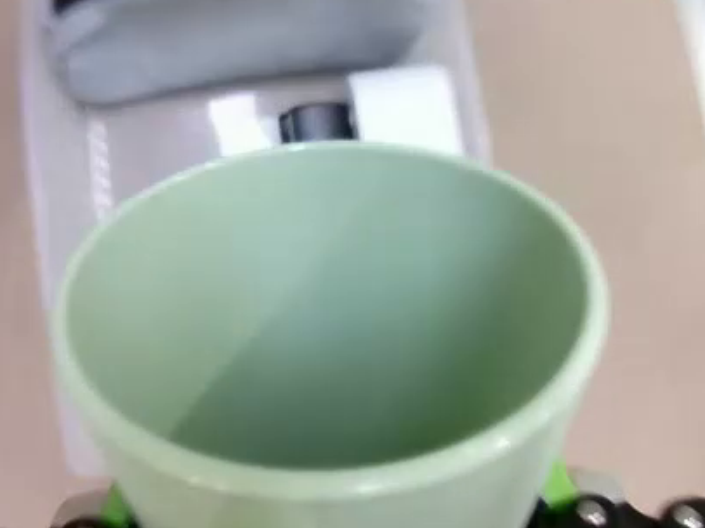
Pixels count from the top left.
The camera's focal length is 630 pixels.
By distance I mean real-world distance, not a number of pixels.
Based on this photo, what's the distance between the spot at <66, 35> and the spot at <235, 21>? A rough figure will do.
8cm
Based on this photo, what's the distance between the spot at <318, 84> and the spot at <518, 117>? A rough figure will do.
13cm
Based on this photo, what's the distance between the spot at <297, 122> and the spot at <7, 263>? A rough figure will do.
18cm
